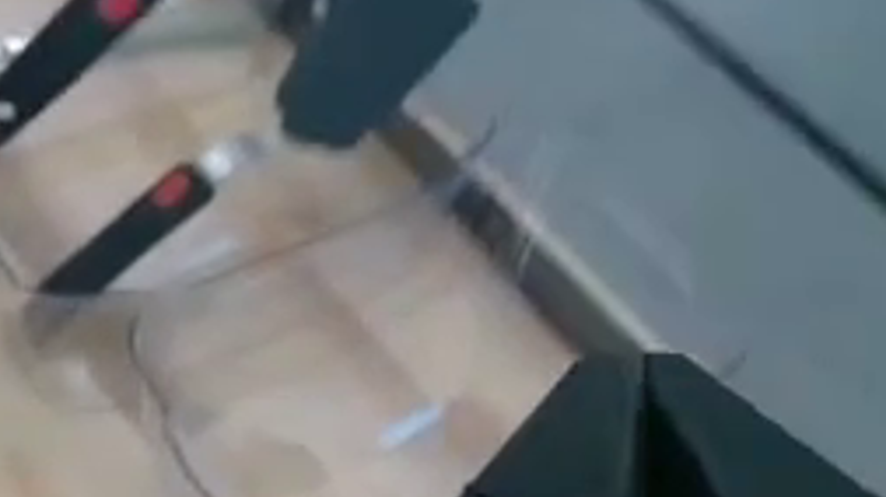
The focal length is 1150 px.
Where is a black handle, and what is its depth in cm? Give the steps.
Position in the image: (183, 194)
Opposite edges: (61, 295), (202, 175)
Apparent size = sqrt((202 - 61)^2 + (295 - 175)^2) = 185 px
True size: about 8.9 cm
Distance from the camera = focal length * true size / apparent size = 1150 * 8.9 / 185 = 55.3 cm
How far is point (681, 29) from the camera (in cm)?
241.7
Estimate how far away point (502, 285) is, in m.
0.67
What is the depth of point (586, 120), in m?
2.14
